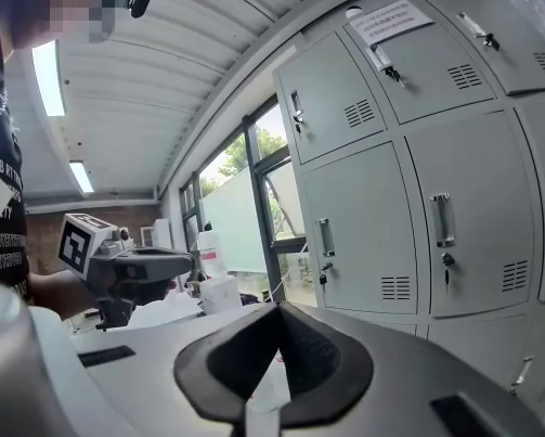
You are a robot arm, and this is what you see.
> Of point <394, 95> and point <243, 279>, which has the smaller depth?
In this photo, of point <394, 95> and point <243, 279>, the one closer to the camera is point <394, 95>.
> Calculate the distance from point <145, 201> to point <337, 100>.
Measured point to point, point <145, 201> and point <337, 100> are 16.0ft apart.
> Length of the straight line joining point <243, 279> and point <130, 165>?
In the real scene, point <243, 279> and point <130, 165> are separated by 10.1ft, point to point.
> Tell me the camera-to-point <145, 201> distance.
Relative to the camera, point <145, 201> sits at a depth of 12.2ft.
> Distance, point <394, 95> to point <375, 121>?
The real-world distance between point <394, 95> and point <375, 121> is approximately 0.3ft.
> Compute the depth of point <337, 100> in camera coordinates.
Relative to the camera, point <337, 100> sits at a depth of 1.3ft.
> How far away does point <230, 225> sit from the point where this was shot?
Relative to the camera, point <230, 225> sits at a depth of 7.5ft.
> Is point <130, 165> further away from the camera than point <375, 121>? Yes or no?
yes
